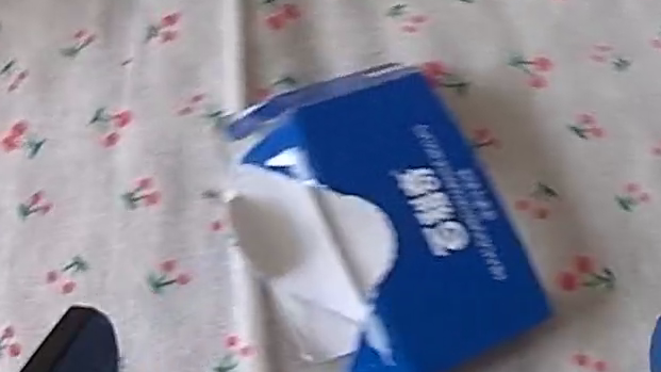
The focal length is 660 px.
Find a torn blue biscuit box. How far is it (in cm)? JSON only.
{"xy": [369, 219], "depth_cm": 18.5}
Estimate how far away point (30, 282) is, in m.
0.186
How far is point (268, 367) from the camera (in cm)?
17.7
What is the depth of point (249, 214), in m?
0.195
